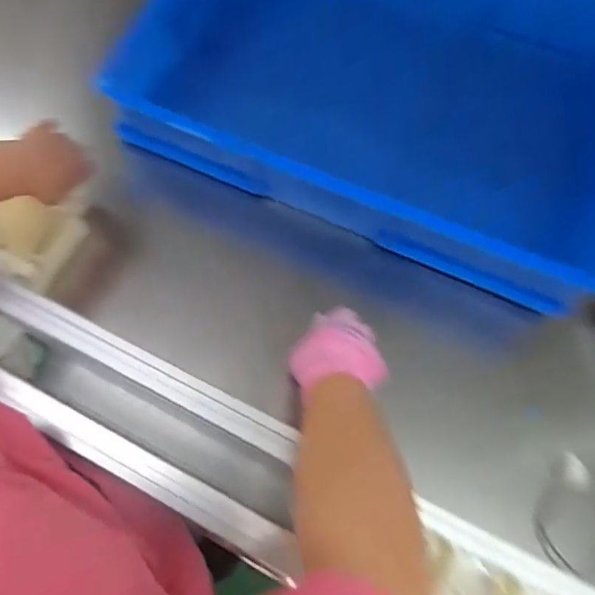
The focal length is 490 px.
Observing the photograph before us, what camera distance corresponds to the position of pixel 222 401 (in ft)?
1.332

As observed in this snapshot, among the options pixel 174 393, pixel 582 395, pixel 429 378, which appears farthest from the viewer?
pixel 429 378

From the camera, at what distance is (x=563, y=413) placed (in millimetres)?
669

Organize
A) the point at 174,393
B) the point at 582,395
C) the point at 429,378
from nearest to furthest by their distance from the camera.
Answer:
the point at 174,393
the point at 582,395
the point at 429,378

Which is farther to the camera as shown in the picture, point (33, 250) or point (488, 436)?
point (488, 436)

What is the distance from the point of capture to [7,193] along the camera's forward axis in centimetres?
41.3

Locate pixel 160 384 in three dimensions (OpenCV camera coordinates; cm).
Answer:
(-12.1, 7.6, 40.4)

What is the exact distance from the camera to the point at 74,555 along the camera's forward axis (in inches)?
8.54

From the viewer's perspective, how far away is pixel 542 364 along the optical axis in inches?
26.87

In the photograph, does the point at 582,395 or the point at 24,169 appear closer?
the point at 24,169

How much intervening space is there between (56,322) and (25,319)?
0.108 ft

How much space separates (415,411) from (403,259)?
9.13 inches

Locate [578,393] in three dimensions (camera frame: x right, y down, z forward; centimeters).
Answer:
(33.1, 12.0, 66.4)

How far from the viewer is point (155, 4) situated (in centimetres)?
63.6

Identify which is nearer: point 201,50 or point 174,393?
point 174,393

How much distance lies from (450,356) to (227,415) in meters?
0.414

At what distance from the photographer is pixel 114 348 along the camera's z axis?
405 millimetres

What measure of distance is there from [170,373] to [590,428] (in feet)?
1.710

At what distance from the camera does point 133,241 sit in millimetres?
601

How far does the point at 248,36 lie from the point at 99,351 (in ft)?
1.664

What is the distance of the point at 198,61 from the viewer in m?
0.679

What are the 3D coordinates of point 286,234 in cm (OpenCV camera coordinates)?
(-2.1, -8.0, 64.5)

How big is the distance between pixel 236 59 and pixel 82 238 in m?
0.337
